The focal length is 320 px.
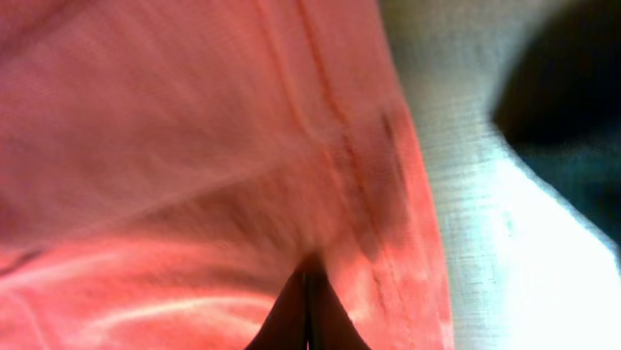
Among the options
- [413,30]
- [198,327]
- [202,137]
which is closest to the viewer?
[413,30]

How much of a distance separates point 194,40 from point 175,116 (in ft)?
0.065

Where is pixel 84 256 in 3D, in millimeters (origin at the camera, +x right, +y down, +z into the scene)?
(-79, 29, 111)

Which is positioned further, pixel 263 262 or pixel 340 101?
pixel 263 262

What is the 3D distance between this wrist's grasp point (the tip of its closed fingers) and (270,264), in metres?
0.013

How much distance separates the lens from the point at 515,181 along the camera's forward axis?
2.68 inches

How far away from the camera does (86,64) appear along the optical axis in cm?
7.6

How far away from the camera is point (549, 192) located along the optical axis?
6.8 centimetres

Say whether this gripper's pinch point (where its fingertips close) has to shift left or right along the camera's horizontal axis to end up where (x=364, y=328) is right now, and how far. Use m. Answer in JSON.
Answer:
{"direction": "right", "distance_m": 0.018}

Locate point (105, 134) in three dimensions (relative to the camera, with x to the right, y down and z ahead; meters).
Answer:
(-0.056, -0.011, 0.086)

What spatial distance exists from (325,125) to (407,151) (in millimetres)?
19

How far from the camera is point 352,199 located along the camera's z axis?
78mm

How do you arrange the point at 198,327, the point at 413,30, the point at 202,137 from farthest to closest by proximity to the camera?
1. the point at 198,327
2. the point at 202,137
3. the point at 413,30

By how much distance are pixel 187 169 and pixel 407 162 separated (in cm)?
5.7

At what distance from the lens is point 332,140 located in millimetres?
72

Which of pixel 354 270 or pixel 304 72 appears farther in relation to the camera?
pixel 354 270

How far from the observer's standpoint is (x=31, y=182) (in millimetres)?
100

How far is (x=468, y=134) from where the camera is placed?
0.065 meters

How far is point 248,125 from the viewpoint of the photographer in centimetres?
7.5

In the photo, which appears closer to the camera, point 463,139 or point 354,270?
point 463,139

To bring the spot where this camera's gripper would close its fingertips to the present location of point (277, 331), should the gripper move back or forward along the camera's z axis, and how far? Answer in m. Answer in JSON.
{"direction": "back", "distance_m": 0.035}

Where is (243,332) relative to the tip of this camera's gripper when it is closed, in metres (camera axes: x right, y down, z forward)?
(-0.023, 0.022, 0.019)

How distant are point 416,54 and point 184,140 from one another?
2.30 inches

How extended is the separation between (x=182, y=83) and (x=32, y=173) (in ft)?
0.215

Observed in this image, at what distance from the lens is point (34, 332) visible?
144 mm

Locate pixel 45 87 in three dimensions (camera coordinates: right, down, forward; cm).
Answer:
(-6.9, -2.3, 8.2)

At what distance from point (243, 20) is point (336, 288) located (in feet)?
0.246
